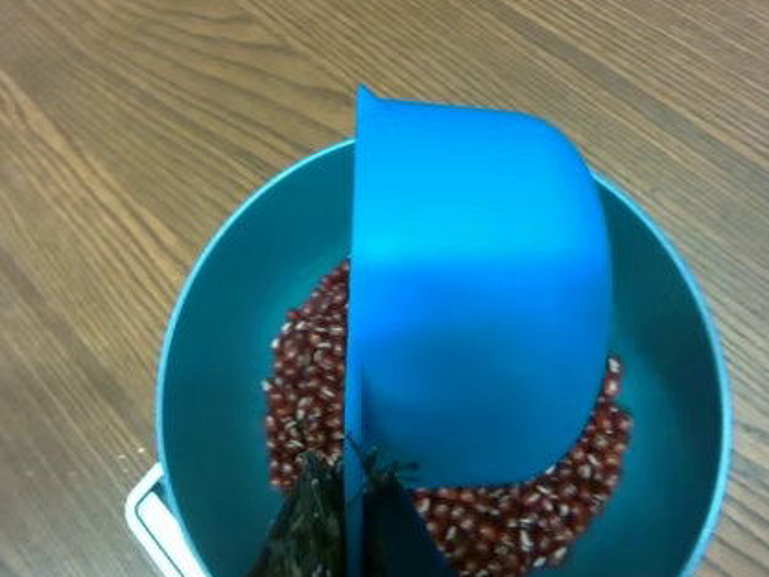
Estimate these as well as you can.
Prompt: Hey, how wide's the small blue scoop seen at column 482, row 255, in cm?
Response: 4.5 cm

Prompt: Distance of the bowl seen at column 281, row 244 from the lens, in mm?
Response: 224 mm

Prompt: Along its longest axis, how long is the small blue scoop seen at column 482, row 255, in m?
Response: 0.069 m

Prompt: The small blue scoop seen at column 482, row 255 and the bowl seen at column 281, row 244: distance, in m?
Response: 0.136 m

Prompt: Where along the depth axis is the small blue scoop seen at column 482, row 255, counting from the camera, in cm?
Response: 9.8 cm

